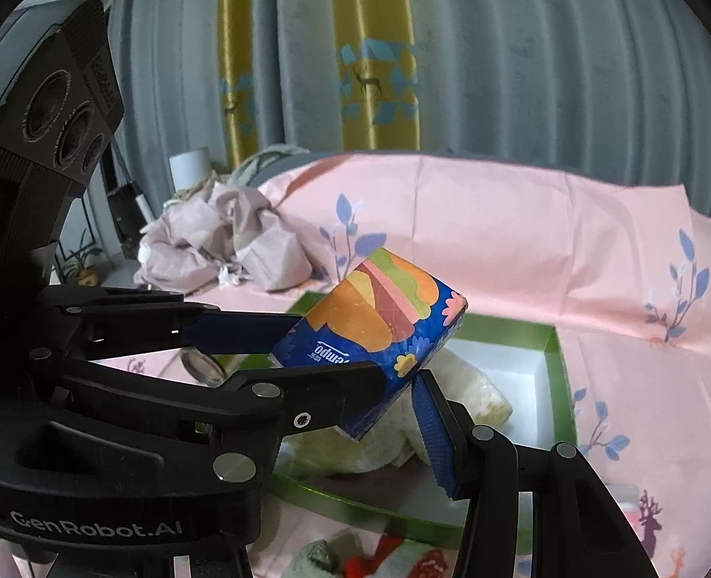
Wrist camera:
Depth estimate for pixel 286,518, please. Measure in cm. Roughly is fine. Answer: 17cm
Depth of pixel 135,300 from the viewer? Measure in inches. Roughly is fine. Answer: 4in
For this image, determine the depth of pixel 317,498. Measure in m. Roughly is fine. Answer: 0.14m
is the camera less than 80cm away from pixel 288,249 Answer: Yes
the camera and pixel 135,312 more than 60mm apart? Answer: Yes
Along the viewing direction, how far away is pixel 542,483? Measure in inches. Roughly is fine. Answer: 2in
